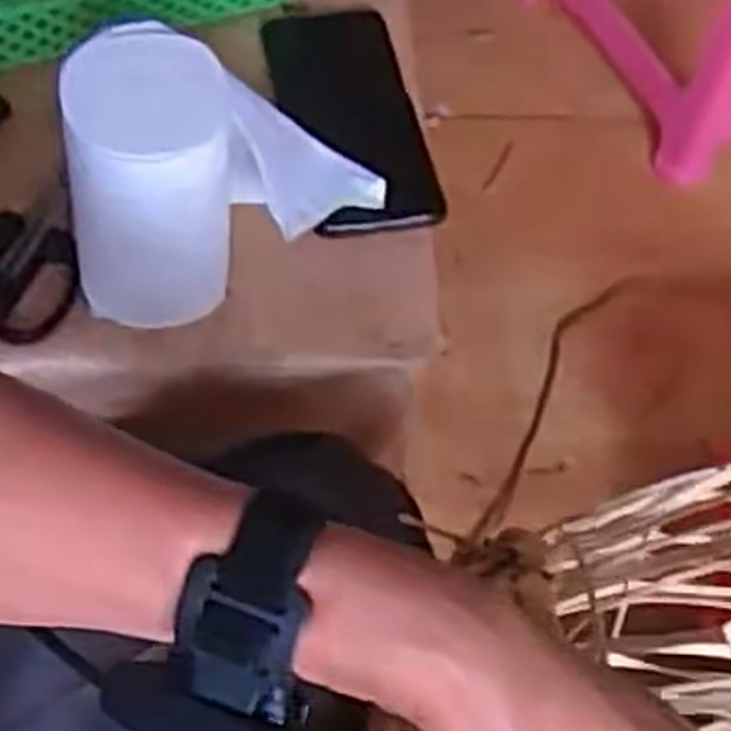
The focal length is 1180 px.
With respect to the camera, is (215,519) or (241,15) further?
(241,15)

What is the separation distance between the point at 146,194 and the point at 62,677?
21.1 centimetres

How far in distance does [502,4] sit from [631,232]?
34.9 centimetres

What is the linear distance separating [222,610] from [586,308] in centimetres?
92.2

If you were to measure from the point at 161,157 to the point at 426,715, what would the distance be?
11.12 inches

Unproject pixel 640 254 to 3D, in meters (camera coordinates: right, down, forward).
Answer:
(0.273, -0.107, 1.219)

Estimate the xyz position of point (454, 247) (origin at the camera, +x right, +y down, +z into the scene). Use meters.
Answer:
(0.087, -0.115, 1.206)

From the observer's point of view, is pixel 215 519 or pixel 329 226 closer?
pixel 215 519

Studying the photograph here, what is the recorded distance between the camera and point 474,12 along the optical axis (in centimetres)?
139.9

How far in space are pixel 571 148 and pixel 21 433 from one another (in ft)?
3.338

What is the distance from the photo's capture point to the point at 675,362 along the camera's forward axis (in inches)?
43.24

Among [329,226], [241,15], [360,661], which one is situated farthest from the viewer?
[241,15]

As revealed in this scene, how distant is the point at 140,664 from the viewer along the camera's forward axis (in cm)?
37.1

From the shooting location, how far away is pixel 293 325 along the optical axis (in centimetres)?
62.2

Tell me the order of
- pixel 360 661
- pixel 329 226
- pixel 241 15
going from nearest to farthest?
pixel 360 661 → pixel 329 226 → pixel 241 15

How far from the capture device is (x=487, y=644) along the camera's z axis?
326 mm

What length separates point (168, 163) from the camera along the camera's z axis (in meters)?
0.515

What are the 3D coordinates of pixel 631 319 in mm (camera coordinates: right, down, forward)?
(251, -41, 1154)

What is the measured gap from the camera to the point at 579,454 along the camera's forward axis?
108.9 cm

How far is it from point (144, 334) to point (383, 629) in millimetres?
328

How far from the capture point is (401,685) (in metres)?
0.325

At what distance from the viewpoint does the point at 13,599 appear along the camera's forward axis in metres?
0.341
